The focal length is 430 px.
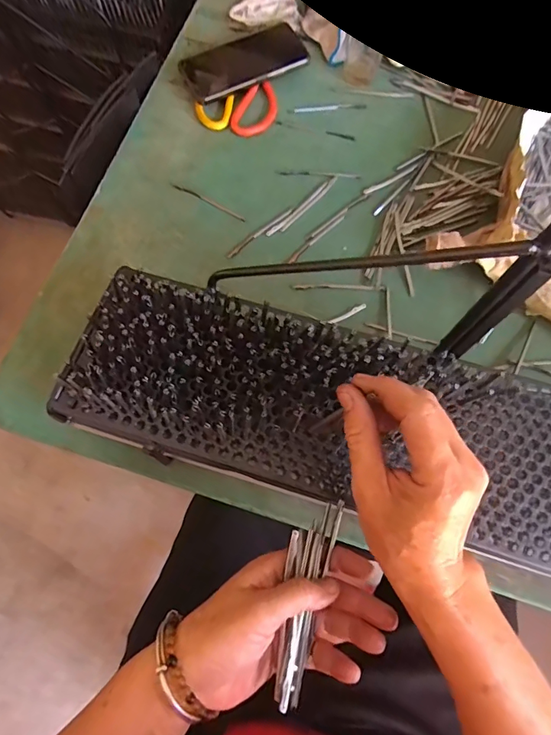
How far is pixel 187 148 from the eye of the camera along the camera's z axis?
0.547 meters

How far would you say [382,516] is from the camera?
23.5 centimetres

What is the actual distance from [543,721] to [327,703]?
8.22 inches

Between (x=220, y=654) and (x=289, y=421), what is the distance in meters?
0.161

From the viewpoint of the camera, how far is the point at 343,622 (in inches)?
11.55

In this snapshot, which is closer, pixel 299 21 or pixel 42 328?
pixel 42 328

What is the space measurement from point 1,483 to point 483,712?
109.4 cm

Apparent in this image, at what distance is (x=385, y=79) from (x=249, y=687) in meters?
0.690

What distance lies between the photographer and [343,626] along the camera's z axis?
29.2 cm

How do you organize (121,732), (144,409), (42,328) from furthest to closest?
(42,328), (144,409), (121,732)

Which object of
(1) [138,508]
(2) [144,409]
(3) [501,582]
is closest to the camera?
(2) [144,409]

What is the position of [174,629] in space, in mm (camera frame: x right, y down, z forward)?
(-64, 165, 274)

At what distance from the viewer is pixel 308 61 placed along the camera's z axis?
23.06 inches

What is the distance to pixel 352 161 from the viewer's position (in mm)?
546

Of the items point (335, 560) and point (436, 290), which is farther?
point (436, 290)

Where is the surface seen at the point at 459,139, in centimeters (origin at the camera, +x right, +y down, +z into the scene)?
(23.4, -29.0, 55.3)

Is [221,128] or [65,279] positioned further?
[221,128]

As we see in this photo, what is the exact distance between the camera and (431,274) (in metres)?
0.472

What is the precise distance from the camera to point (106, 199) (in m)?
0.519

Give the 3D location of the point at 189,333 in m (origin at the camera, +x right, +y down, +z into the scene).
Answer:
(-0.067, -0.026, 0.336)

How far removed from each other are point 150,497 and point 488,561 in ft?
2.614

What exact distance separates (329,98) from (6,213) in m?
1.020

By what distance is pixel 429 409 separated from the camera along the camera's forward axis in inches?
8.95
